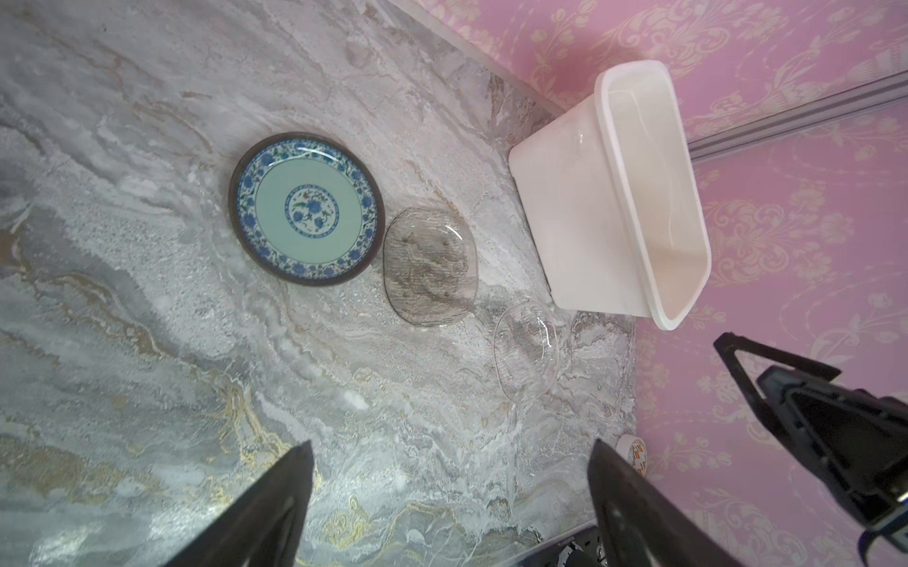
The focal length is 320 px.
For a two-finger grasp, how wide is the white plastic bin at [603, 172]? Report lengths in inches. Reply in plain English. It's about 10.9 inches across.
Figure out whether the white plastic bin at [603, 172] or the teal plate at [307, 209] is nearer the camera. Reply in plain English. That would be the teal plate.
